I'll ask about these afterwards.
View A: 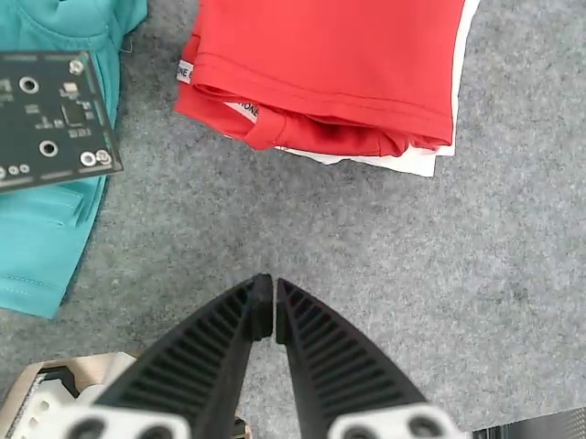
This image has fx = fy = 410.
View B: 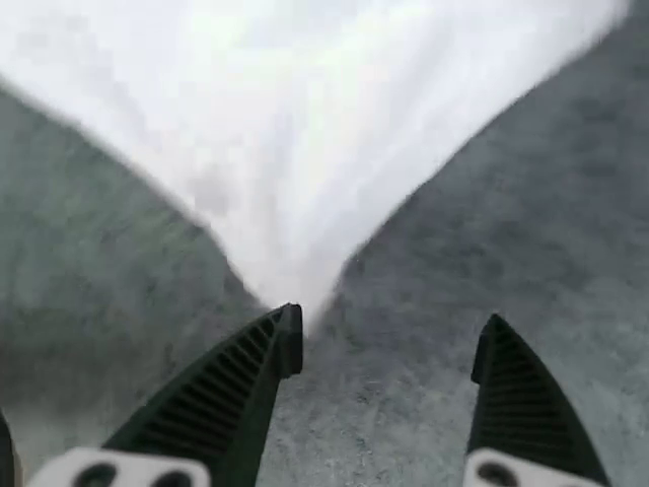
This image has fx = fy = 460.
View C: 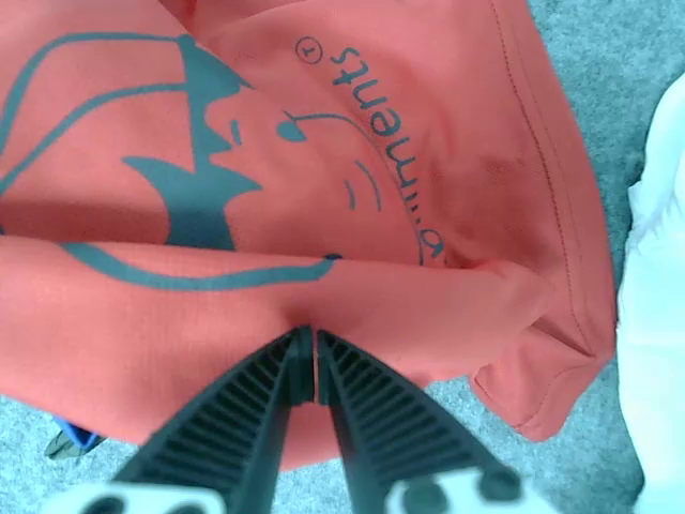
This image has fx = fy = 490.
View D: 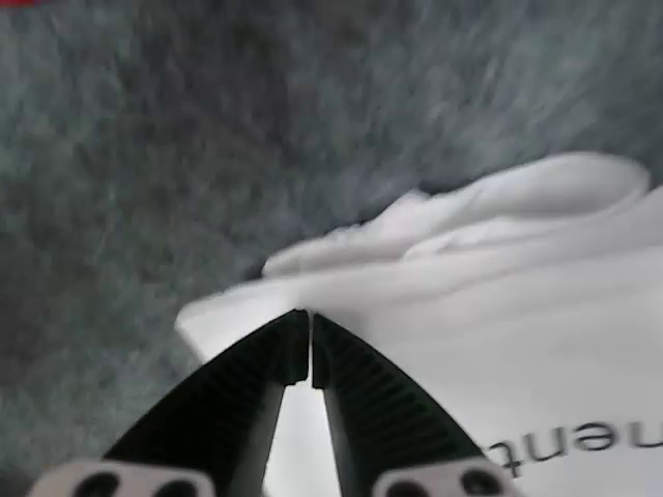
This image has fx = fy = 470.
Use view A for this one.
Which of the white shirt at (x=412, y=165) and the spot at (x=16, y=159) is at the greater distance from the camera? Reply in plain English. As for the white shirt at (x=412, y=165) and the spot at (x=16, y=159), the farther away is the white shirt at (x=412, y=165).
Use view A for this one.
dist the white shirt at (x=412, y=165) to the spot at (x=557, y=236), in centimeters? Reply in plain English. The distance separating the white shirt at (x=412, y=165) and the spot at (x=557, y=236) is roughly 13.3 cm.
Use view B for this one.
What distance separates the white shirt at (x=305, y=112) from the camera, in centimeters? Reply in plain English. The white shirt at (x=305, y=112) has a depth from the camera of 16.6 cm.
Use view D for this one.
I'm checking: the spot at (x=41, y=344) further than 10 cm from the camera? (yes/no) yes
